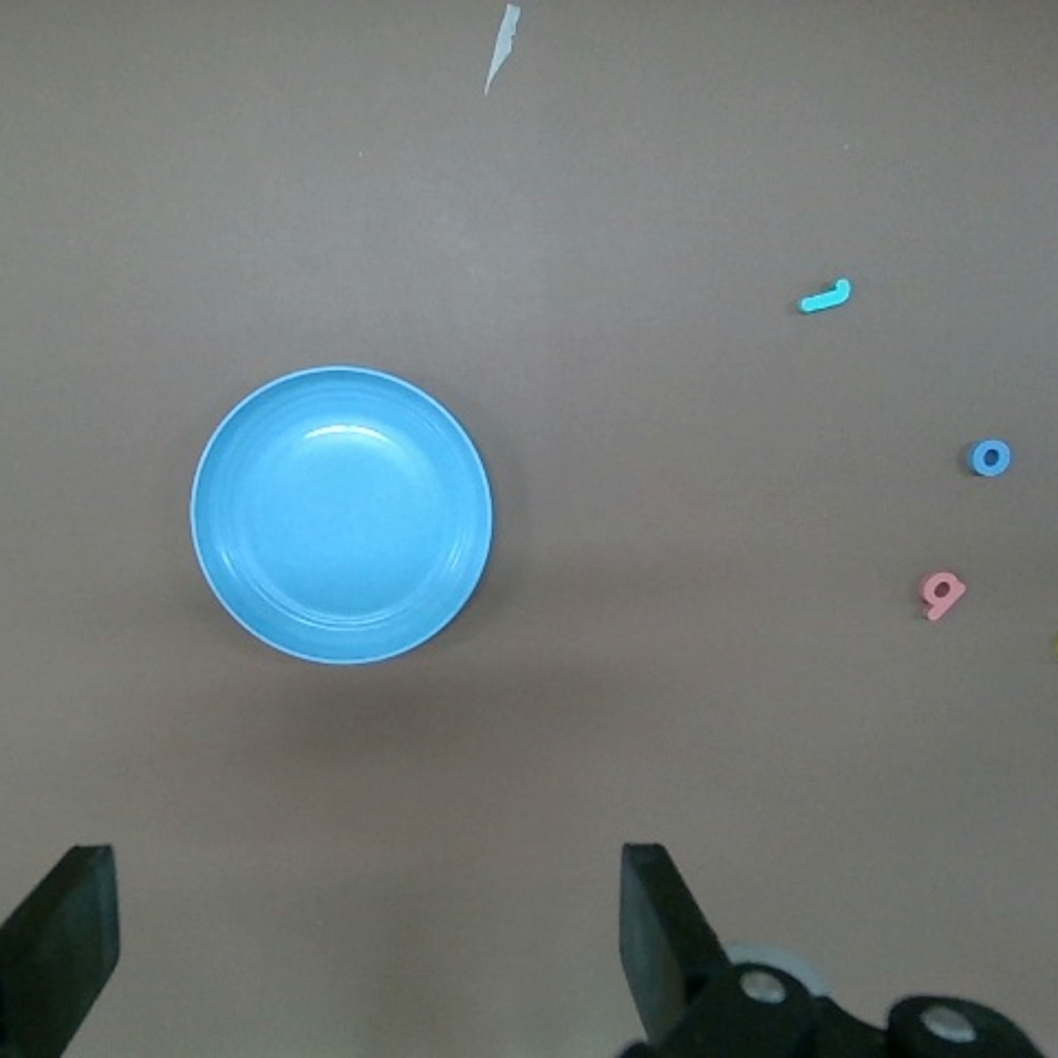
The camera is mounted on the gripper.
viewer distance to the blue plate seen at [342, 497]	0.575 m.
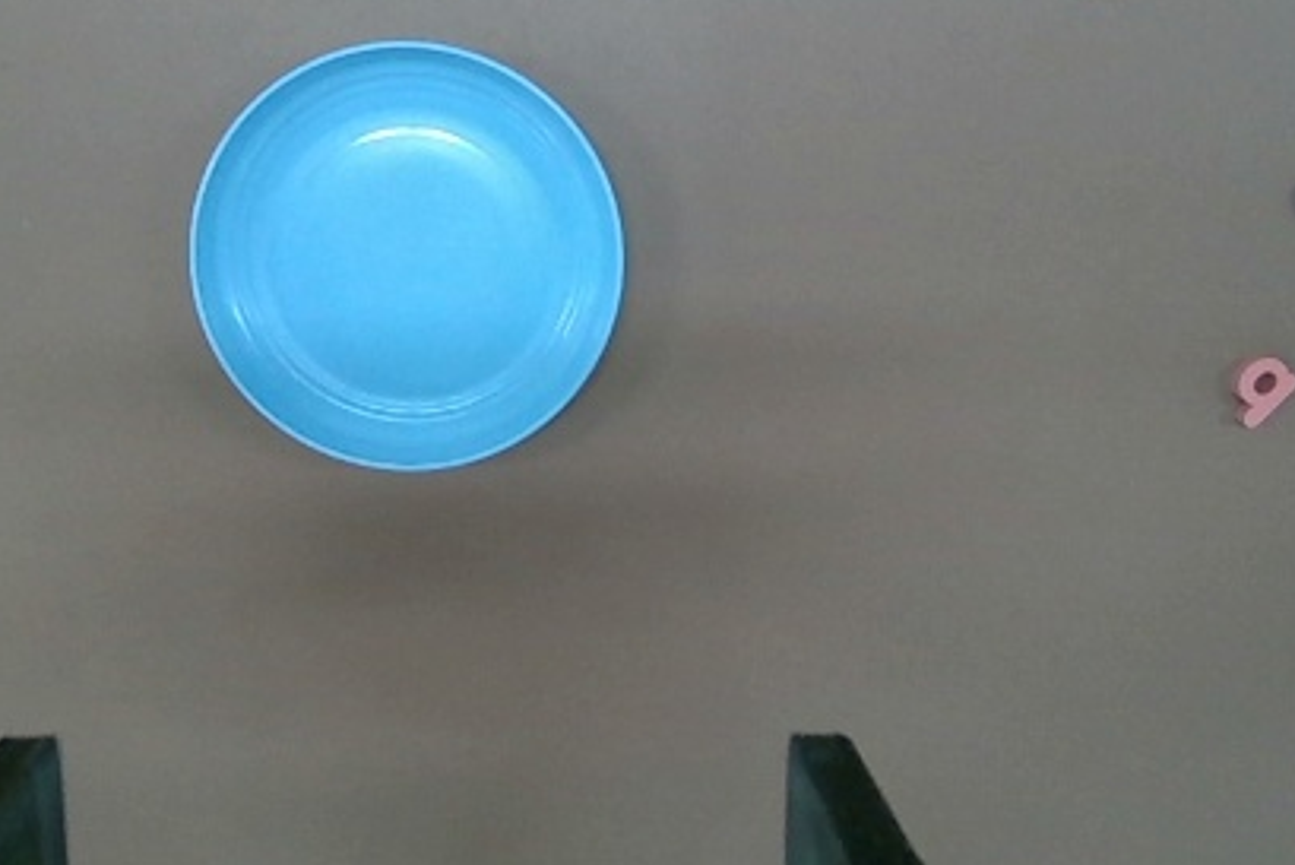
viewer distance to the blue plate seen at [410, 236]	0.574 m.
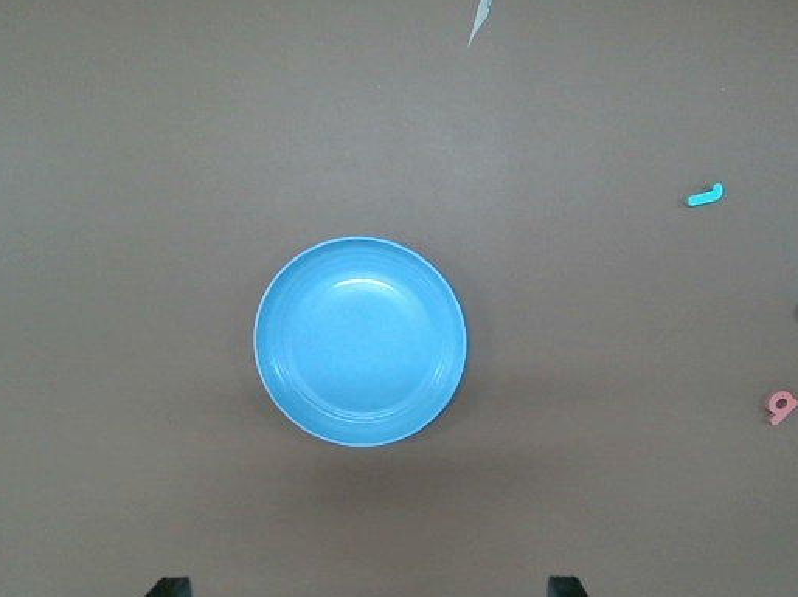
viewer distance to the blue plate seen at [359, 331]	0.574 m.
